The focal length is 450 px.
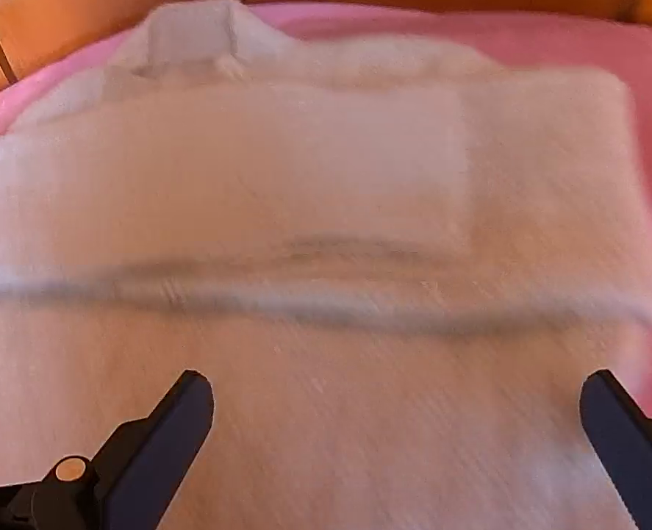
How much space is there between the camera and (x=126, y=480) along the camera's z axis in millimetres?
73

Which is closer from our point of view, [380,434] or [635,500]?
[635,500]

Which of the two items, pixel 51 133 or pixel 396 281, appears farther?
pixel 51 133

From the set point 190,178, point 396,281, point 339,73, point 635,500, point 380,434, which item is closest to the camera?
point 635,500

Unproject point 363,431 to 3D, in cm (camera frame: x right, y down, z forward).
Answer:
(1.0, 4.9, 12.6)

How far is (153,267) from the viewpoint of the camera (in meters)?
0.17

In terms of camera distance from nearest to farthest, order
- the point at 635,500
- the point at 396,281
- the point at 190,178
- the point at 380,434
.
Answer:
the point at 635,500 → the point at 380,434 → the point at 396,281 → the point at 190,178

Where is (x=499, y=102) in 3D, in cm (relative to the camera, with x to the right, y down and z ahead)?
(7.5, -7.2, 17.9)

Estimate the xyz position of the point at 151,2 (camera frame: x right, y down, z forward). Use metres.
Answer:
(-0.198, -0.277, 0.405)

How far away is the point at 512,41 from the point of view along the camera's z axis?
273mm

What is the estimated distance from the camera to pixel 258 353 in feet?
0.48

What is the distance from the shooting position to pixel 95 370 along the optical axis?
14.8cm

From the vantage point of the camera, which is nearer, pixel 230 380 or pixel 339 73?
pixel 230 380

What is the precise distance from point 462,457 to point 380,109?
0.14 m

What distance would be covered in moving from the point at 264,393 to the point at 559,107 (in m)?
0.16

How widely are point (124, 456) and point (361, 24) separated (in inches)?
13.97

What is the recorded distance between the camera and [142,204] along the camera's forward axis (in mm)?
185

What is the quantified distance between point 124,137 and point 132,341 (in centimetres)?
11.9

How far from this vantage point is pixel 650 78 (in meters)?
0.22

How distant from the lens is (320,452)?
0.12m

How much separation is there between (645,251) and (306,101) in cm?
15.9

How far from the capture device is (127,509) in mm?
71

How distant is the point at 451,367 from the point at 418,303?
0.02 meters
